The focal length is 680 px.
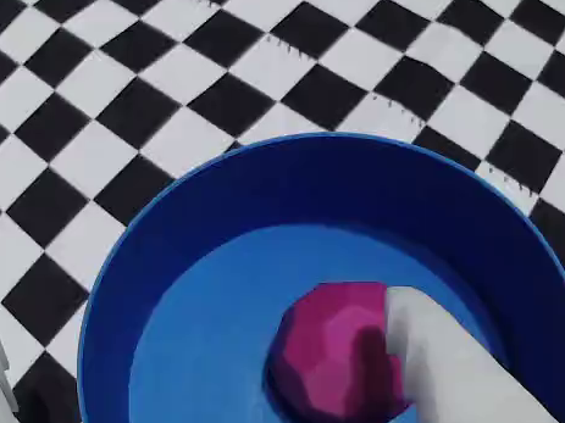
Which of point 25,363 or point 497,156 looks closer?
point 25,363

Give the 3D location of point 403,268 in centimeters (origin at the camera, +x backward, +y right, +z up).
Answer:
(-17.0, 3.1, -1.5)

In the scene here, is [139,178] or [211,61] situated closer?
[139,178]

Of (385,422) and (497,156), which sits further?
(497,156)

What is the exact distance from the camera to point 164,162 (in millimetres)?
187

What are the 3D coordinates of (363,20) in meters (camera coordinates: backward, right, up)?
(-0.216, 0.026, 0.064)

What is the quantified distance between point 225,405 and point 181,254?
38mm

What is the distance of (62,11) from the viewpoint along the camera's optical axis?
0.219 metres

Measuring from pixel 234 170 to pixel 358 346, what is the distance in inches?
1.81

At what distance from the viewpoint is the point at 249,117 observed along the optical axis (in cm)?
19.5

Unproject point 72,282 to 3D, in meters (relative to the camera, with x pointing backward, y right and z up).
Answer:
(-0.169, -0.056, -0.019)

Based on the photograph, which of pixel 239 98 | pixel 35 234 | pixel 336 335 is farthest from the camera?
pixel 239 98

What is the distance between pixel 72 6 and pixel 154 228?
0.398 feet

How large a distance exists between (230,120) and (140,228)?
6.9 centimetres

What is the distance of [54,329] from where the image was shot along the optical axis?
16.2 centimetres

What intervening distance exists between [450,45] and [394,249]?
8.0 cm

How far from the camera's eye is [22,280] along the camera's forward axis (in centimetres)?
16.8

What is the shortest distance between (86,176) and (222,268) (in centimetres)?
5.0

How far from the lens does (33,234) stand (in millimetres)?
175

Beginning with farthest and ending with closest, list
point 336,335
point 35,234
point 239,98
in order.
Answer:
point 239,98
point 35,234
point 336,335

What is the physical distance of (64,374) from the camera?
0.513ft

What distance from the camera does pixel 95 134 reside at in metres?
0.192

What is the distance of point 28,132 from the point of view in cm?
19.3
